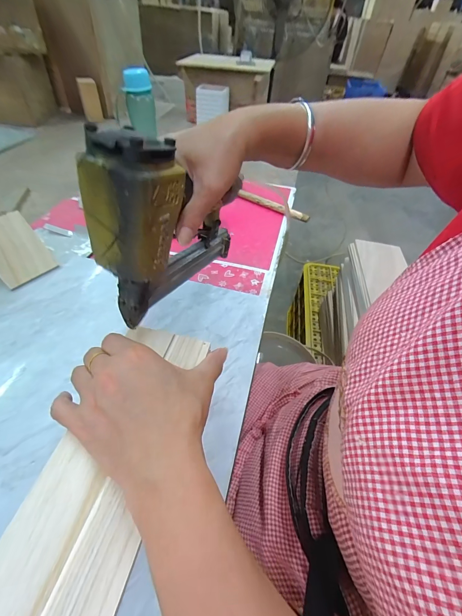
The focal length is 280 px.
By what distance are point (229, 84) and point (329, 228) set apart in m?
1.138

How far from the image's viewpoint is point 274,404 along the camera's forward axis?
0.450 meters

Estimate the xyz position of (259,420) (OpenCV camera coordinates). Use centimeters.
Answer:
(4.5, 17.8, 44.8)

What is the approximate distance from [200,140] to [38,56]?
1257mm

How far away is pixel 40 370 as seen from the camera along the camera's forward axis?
0.385m

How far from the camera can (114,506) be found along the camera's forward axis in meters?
0.197

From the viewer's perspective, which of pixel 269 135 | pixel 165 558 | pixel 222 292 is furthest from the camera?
pixel 222 292

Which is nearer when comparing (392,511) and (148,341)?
(392,511)

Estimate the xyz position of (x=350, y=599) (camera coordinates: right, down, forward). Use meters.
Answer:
(0.099, 0.240, 0.233)

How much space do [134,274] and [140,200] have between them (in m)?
0.060

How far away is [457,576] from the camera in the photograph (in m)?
0.113

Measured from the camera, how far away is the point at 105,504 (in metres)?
0.198

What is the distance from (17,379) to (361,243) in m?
0.830

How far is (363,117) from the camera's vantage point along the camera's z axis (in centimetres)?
29.2

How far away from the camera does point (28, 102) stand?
1100 mm

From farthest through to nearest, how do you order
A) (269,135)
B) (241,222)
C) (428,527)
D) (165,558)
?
(241,222)
(269,135)
(165,558)
(428,527)

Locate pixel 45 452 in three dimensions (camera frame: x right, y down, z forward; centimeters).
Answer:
(-20.8, 16.3, 31.8)

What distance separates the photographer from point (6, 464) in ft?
1.006

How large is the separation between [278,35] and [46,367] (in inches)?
96.22

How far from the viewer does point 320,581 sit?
243 millimetres

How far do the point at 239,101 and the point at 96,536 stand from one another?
1.418 m

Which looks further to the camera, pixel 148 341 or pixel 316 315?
pixel 316 315

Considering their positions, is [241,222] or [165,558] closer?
[165,558]
